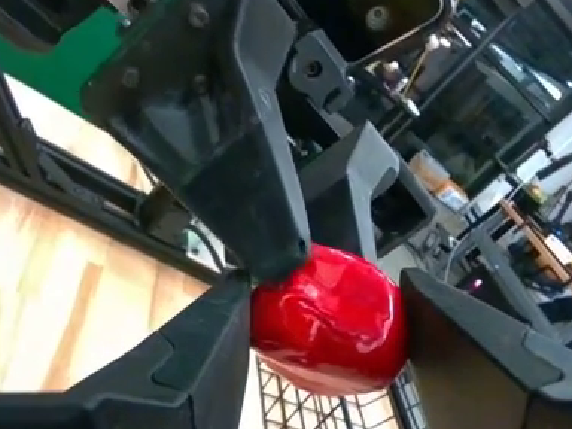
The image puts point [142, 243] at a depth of 51 centimetres.
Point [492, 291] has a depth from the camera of 327 centimetres.
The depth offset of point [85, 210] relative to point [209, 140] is 36 centimetres.
